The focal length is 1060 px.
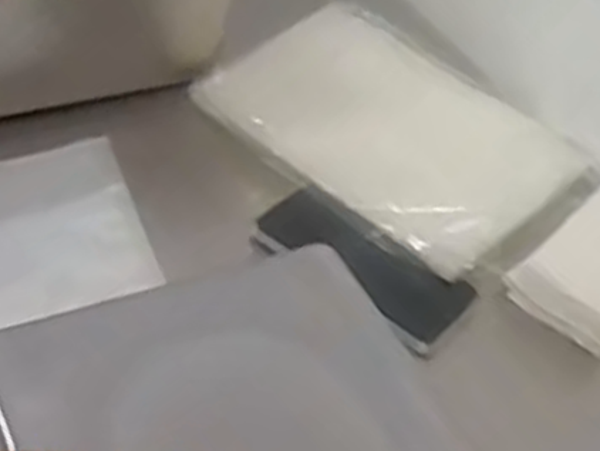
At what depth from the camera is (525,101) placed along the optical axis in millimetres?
1047

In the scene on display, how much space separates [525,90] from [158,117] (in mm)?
363

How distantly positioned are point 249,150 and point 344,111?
0.333 ft

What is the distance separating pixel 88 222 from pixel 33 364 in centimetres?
26.5

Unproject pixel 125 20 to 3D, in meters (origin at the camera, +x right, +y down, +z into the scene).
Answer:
(-0.141, -0.167, 0.844)

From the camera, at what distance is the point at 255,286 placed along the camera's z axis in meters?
0.611

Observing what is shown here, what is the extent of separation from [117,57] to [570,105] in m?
0.401

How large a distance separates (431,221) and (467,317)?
0.249 feet

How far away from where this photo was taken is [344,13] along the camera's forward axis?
1017mm

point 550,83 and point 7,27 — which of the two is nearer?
point 7,27

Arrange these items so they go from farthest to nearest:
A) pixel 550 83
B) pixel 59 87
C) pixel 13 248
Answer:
pixel 550 83, pixel 59 87, pixel 13 248

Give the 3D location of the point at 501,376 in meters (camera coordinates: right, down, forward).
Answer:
(0.144, 0.109, 0.795)

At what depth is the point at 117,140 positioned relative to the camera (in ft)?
2.909

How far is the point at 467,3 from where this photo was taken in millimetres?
1085

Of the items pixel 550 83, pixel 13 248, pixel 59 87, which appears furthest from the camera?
pixel 550 83

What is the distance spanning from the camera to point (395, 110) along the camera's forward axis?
919 mm

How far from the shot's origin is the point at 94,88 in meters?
0.903

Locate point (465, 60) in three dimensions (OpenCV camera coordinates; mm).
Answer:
(170, -172, 1120)

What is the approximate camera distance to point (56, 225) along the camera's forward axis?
0.810 m

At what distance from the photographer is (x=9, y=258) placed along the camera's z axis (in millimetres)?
792

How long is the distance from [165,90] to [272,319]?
1.266ft

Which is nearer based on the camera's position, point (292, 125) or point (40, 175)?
point (40, 175)
